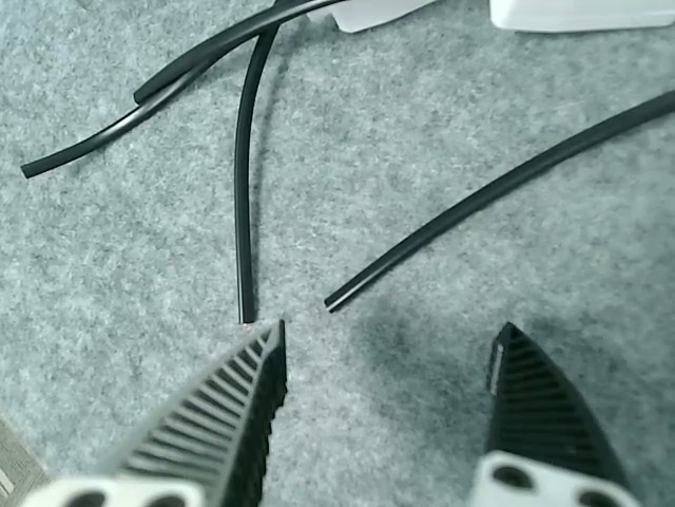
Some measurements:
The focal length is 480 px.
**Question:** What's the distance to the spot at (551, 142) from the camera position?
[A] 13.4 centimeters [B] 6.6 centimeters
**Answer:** A

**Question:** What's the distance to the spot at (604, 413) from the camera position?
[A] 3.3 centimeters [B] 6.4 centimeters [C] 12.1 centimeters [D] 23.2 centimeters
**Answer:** C

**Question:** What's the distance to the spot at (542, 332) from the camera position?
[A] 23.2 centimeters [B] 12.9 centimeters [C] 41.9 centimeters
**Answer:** B

